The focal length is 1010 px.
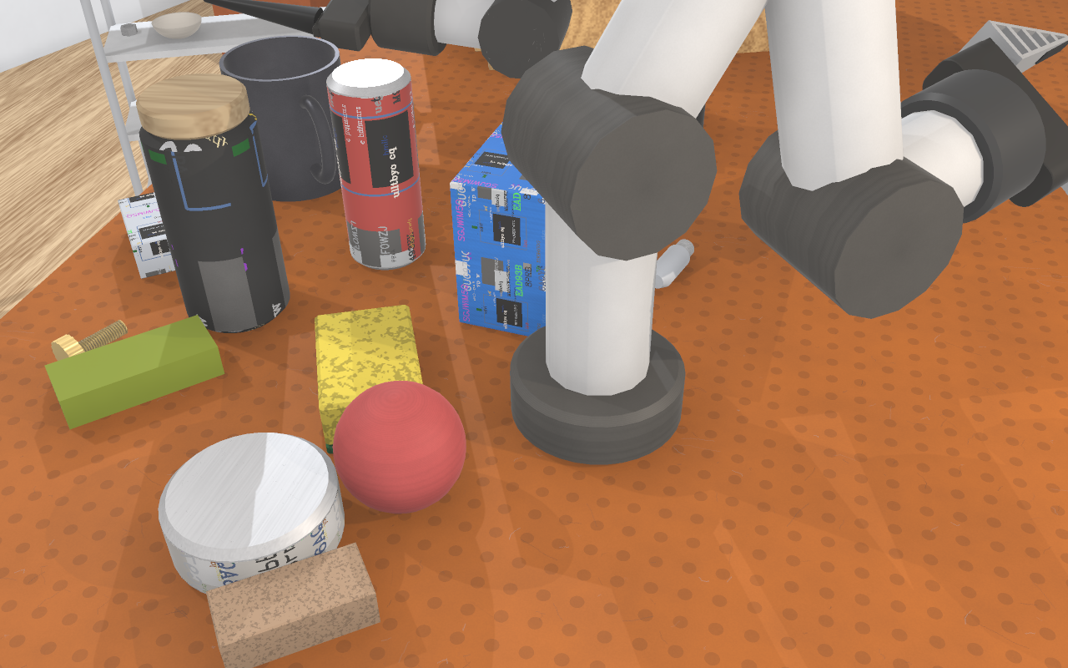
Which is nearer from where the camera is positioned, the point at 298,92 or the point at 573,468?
the point at 573,468

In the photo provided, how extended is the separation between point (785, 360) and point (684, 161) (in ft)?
0.677

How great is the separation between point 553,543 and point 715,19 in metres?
0.258

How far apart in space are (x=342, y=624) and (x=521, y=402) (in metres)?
0.153

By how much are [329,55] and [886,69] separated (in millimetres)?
462

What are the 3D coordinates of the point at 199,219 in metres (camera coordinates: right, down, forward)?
(-0.194, -0.066, 0.586)

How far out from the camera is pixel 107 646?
45.7cm

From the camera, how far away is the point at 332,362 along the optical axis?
564 millimetres

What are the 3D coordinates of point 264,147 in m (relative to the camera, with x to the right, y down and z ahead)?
(-0.200, -0.138, 0.750)

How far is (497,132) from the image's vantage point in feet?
2.096

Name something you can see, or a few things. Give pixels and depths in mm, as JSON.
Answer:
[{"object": "can", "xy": [250, 508], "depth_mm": 476}, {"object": "plug", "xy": [672, 262], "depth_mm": 675}]

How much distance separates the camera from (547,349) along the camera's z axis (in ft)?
1.803

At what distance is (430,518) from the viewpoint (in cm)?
51.7

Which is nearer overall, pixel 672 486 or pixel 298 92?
pixel 672 486

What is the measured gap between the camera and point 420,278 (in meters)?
0.691

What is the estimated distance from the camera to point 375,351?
0.571 m

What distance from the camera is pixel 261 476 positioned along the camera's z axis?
49.3 cm

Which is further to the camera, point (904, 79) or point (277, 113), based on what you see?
point (904, 79)
